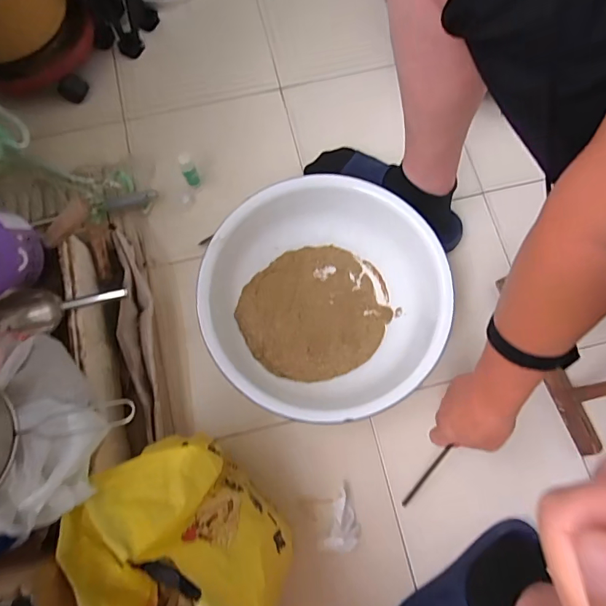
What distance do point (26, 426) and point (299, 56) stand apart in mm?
799

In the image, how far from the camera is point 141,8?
0.865 metres

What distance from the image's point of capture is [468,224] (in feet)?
2.491

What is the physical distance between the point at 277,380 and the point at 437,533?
12.54 inches

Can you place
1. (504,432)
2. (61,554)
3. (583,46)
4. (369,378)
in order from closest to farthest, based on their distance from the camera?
(583,46) < (61,554) < (504,432) < (369,378)

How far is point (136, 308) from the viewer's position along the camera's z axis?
27.39 inches

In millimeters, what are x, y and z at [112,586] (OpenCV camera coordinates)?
(-195, 291, 448)

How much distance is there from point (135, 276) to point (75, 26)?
1.765ft

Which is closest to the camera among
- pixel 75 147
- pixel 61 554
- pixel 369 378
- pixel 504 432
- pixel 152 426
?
pixel 61 554

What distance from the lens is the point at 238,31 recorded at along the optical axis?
36.67 inches

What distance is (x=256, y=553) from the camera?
47.3 cm

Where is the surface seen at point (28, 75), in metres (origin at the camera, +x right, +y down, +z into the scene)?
(-0.498, -0.413, 0.793)

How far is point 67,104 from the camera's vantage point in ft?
2.701

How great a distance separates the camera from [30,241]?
0.550m

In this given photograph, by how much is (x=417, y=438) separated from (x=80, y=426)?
0.466m

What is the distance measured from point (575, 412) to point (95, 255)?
75.0cm

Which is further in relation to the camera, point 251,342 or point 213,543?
point 251,342

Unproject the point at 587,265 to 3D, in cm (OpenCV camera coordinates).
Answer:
(21.0, -2.8, 32.3)

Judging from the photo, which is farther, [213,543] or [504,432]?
[504,432]

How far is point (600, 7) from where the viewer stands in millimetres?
310

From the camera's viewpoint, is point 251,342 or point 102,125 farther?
point 102,125

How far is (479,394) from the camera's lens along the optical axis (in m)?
0.517

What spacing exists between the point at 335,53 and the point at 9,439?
33.08 inches
